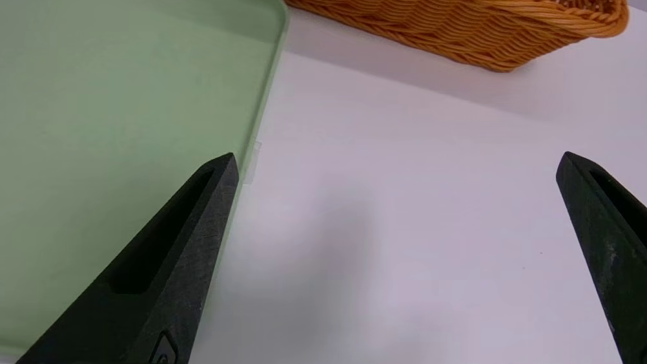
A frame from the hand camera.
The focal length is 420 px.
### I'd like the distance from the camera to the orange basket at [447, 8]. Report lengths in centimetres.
28.4cm

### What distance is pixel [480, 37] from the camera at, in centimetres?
30.5cm

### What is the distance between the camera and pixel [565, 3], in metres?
0.320m

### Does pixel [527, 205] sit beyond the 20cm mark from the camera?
Yes

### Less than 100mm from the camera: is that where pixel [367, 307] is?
No

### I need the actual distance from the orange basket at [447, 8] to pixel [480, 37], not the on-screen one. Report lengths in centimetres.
4.0cm

